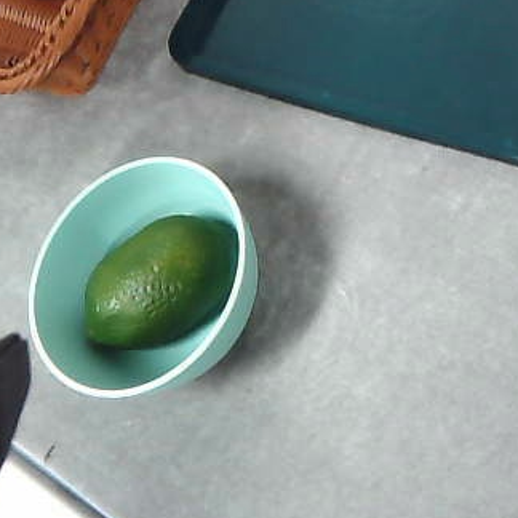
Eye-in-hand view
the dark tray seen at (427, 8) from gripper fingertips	32.2 cm
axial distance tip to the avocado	20.5 cm
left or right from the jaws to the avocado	left
